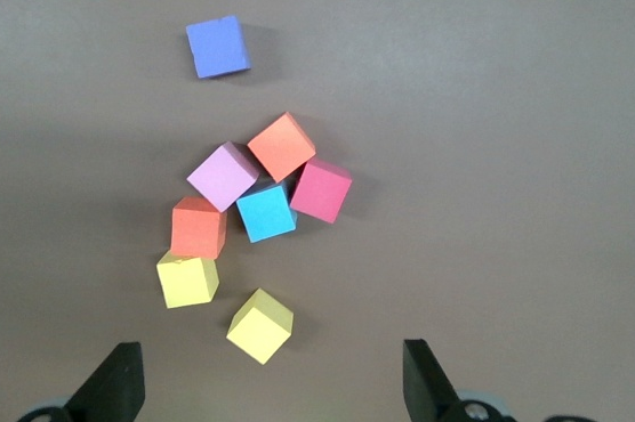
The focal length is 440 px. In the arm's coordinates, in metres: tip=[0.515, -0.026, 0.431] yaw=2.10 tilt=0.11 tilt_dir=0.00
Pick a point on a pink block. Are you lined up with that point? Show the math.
Pink block: at (324, 184)
Spot straight below the gripper: (307, 171)
Error right in the image: about 0.021 m
Error up in the image: about -0.016 m
Image right, in the arm's axes = (cos(yaw), sin(yaw)) = (cos(2.10), sin(2.10)) = (-0.505, 0.863)
Image up, in the arm's axes = (-sin(yaw), cos(yaw)) = (-0.863, -0.505)
Move = error right * image right + error up * image up = 0.021 * (-0.505, 0.863) + (-0.016) * (-0.863, -0.505) = (0.003, 0.026) m
Goal = tip + move = (0.515, -0.026) + (0.003, 0.026) = (0.518, 0.000) m
Distance to move = sqrt(0.003^2 + 0.026^2) = 0.026 m
Lined up (within 0.02 m)? 0.026 >= 0.02, so no
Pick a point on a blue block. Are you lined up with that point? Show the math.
Blue block: at (215, 41)
Spot straight below the gripper: (307, 171)
Error right in the image: about -0.103 m
Error up in the image: about 0.151 m
Image right, in the arm's axes = (cos(yaw), sin(yaw)) = (cos(2.10), sin(2.10)) = (-0.505, 0.863)
Image up, in the arm's axes = (-sin(yaw), cos(yaw)) = (-0.863, -0.505)
Move = error right * image right + error up * image up = -0.103 * (-0.505, 0.863) + 0.151 * (-0.863, -0.505) = (-0.078, -0.165) m
Goal = tip + move = (0.515, -0.026) + (-0.078, -0.165) = (0.437, -0.191) m
Distance to move = sqrt((-0.078)^2 + (-0.165)^2) = 0.183 m
Lined up (within 0.02 m)? 0.183 >= 0.02, so no
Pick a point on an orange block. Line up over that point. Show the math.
Orange block: at (200, 225)
Spot straight below the gripper: (307, 171)
Error right in the image: about -0.134 m
Error up in the image: about -0.067 m
Image right, in the arm's axes = (cos(yaw), sin(yaw)) = (cos(2.10), sin(2.10)) = (-0.505, 0.863)
Image up, in the arm's axes = (-sin(yaw), cos(yaw)) = (-0.863, -0.505)
Move = error right * image right + error up * image up = -0.134 * (-0.505, 0.863) + (-0.067) * (-0.863, -0.505) = (0.125, -0.082) m
Goal = tip + move = (0.515, -0.026) + (0.125, -0.082) = (0.640, -0.108) m
Distance to move = sqrt(0.125^2 + (-0.082)^2) = 0.149 m
Lined up to begin with (within 0.02 m)? 0.149 >= 0.02, so no
